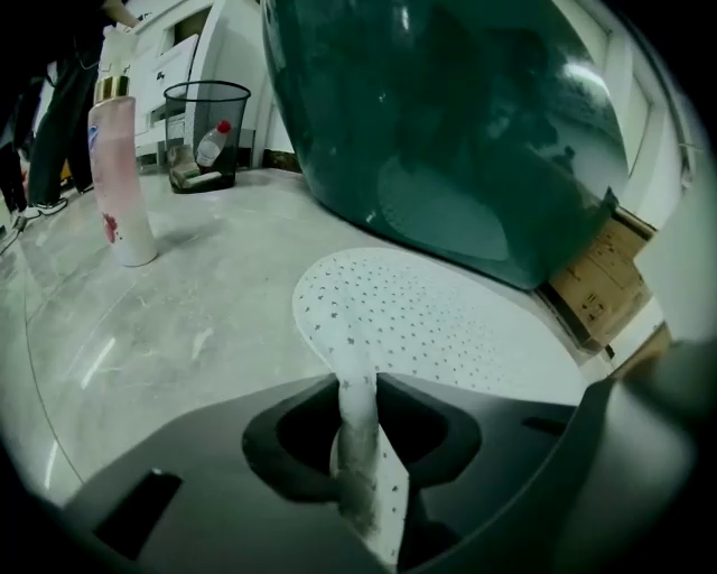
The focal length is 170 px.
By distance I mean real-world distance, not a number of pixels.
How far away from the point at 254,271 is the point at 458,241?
0.35 m

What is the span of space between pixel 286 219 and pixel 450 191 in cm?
29.3

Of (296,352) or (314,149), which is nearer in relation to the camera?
(296,352)

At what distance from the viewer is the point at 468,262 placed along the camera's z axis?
34.9 cm

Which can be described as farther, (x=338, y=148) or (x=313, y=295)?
(x=338, y=148)

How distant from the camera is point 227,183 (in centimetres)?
36.0

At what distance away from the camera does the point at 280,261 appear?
0.20 meters

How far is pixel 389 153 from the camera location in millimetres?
207

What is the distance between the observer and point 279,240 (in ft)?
0.77

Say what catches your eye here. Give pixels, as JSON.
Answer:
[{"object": "pink bottle", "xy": [118, 181]}, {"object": "mat", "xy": [359, 450]}, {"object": "wire bin", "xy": [207, 136]}, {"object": "dark green bathtub", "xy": [448, 125]}]

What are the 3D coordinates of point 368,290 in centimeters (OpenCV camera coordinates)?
(0.9, 0.3, 17.5)

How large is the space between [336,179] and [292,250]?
0.16m

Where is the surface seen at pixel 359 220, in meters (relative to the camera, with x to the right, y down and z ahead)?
(0.000, -0.134, 0.318)

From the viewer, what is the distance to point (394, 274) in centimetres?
20.9

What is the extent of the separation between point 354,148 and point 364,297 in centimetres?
23.2

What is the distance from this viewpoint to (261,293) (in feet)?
0.52

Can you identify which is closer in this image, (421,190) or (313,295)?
(313,295)

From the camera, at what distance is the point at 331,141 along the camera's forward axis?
0.729 feet
